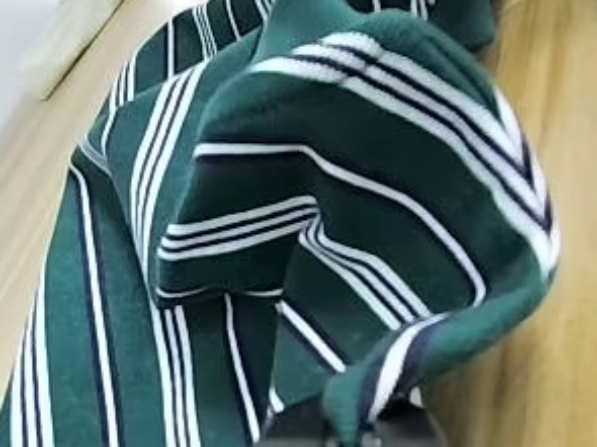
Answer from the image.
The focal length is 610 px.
How far would I have to move to get from the spot at x=446, y=397 to the spot at x=547, y=439 in a straight line (inches)? Just the number. 0.8
How far back from the lens is the spot at x=122, y=439 (inches)? Just the number. 6.6
What's the range from the camera to the spot at x=446, y=397 (inches)? Just the number. 4.7
In terms of distance to the camera, which is greater: the spot at x=249, y=92 or the spot at x=262, y=267? spot at x=262, y=267
How far off is the spot at x=369, y=209 from whoever took this picture (inches)? Just the number. 4.5
Estimate the camera's range to the spot at x=547, y=439. Answer in inches. Just the number. 4.3
